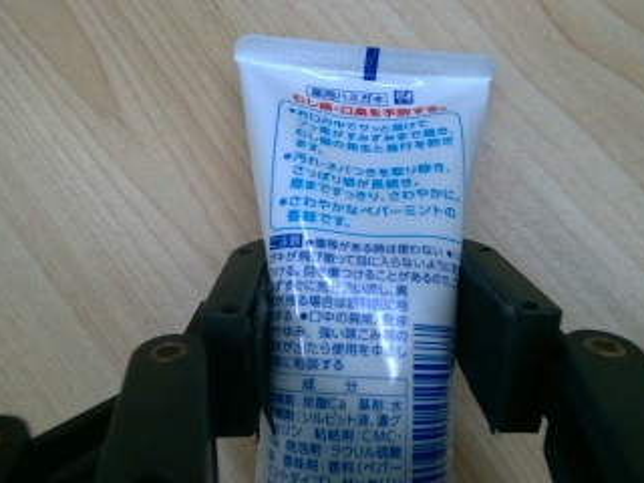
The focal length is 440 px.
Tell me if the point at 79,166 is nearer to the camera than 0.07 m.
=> No
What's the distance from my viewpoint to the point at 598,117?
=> Roughly 0.11 m
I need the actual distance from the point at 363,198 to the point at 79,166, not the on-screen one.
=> Roughly 0.08 m
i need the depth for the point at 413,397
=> Roughly 0.07 m
